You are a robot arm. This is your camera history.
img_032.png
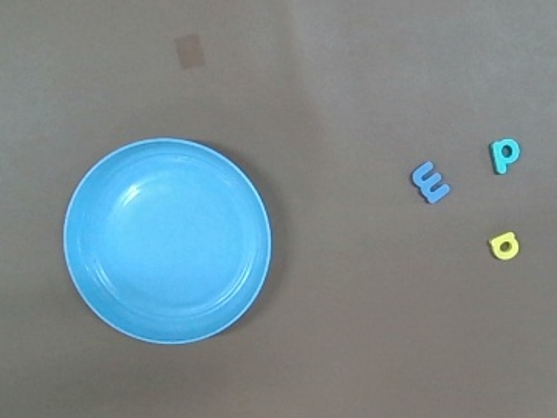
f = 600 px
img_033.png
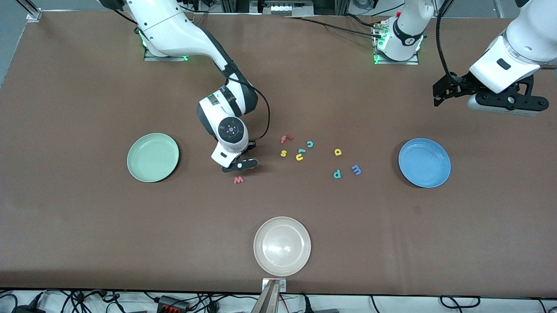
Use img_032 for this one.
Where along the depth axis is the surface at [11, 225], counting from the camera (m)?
0.608

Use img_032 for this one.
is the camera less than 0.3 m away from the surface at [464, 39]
no

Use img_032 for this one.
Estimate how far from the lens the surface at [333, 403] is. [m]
0.607

